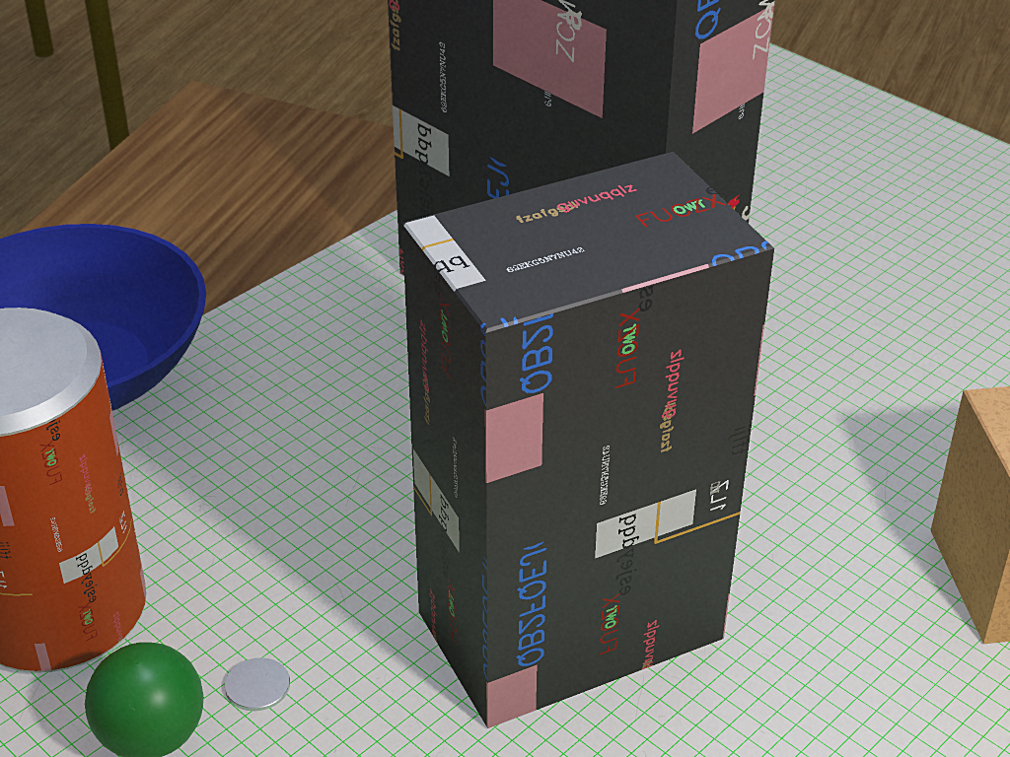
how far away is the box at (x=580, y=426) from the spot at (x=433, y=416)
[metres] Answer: 0.054
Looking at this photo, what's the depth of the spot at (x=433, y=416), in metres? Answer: 0.543
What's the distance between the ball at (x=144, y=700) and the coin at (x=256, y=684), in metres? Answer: 0.057
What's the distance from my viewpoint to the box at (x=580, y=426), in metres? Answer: 0.516
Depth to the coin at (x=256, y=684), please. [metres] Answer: 0.601
